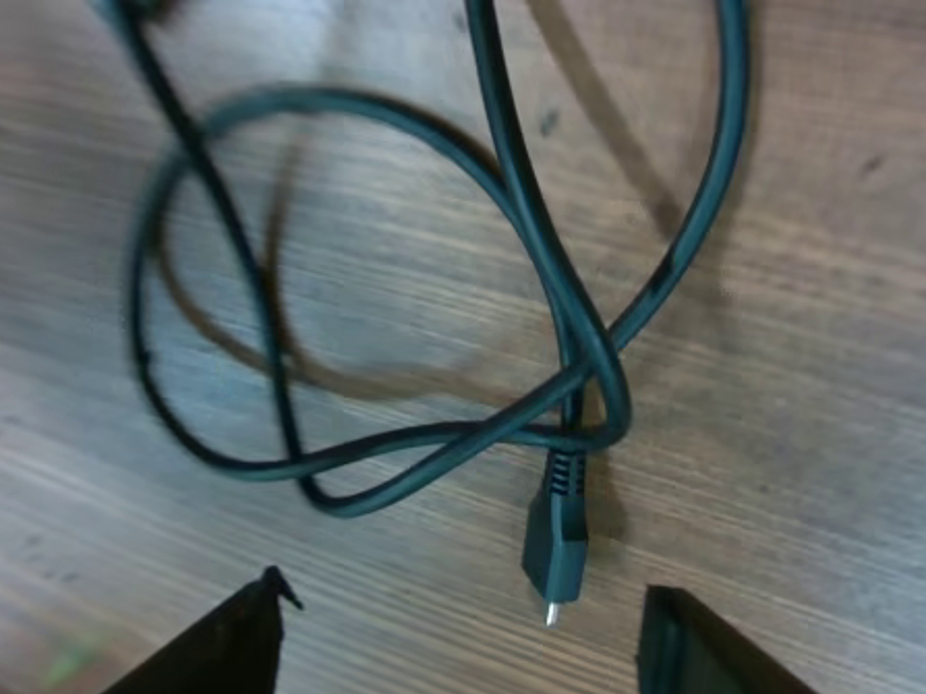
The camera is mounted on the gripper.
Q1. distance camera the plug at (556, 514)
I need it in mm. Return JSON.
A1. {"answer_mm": 179}

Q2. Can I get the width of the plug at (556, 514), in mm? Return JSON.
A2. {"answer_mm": 17}

